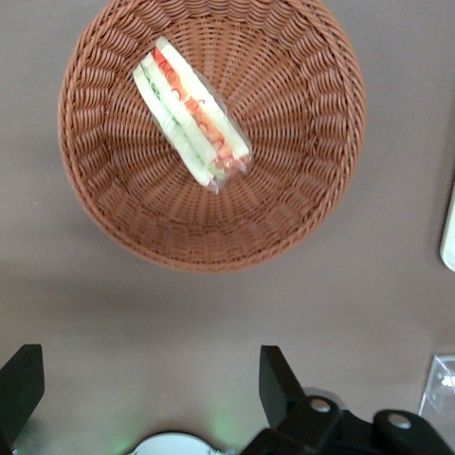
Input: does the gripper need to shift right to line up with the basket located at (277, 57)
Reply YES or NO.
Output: YES
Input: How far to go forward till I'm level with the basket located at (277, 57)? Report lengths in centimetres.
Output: Estimated 23.0 centimetres.
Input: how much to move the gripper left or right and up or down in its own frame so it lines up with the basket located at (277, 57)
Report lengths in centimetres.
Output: You'd move 10.7 centimetres to the right and 18.9 centimetres up.
